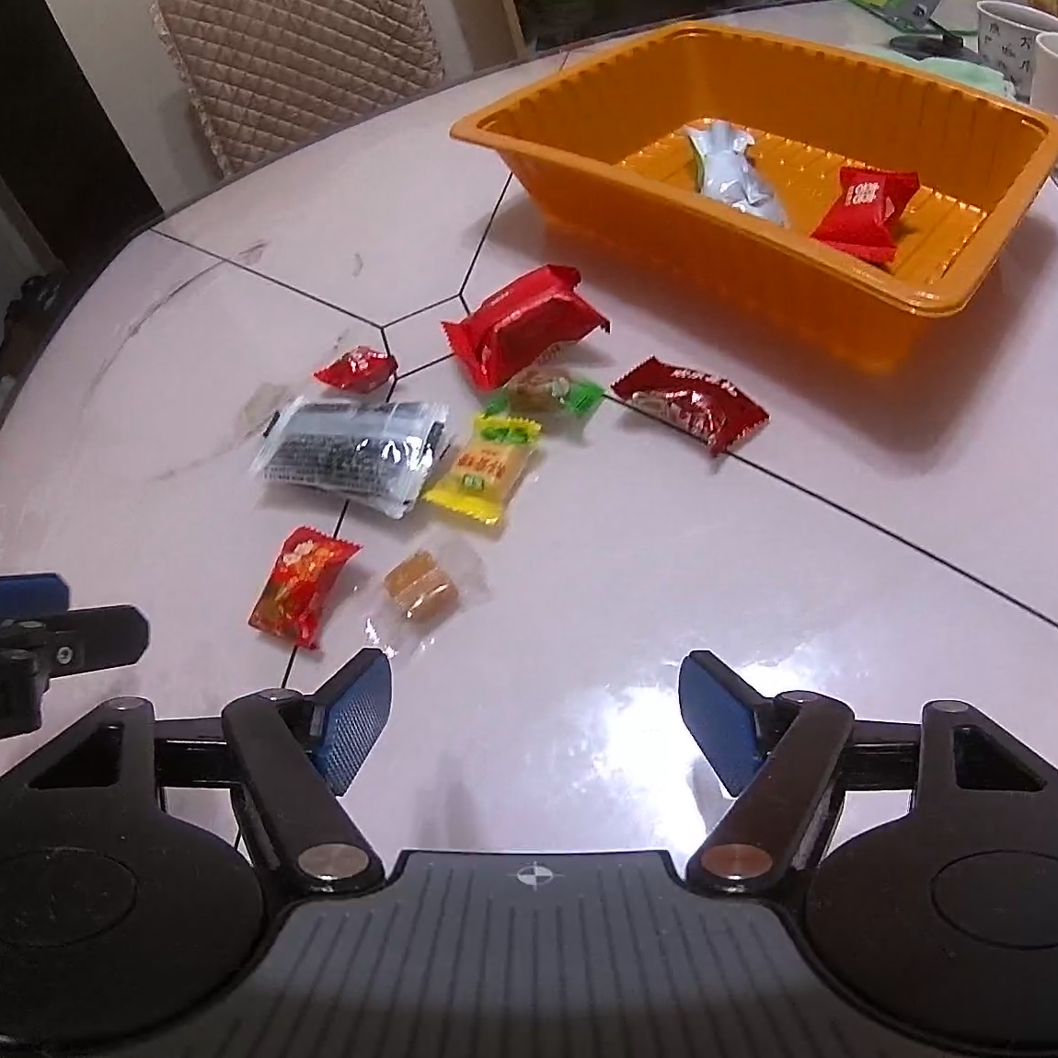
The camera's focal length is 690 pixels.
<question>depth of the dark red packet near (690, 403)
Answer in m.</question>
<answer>about 0.252 m</answer>
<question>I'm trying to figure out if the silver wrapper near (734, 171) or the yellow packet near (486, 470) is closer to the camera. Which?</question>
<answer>the yellow packet</answer>
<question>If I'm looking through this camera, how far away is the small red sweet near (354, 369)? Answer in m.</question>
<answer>about 0.302 m</answer>
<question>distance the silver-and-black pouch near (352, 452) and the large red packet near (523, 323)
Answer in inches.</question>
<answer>about 3.5 in</answer>
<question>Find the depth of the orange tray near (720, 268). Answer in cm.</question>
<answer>about 28.1 cm</answer>
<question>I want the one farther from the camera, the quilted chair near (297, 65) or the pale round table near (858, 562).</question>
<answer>the quilted chair</answer>
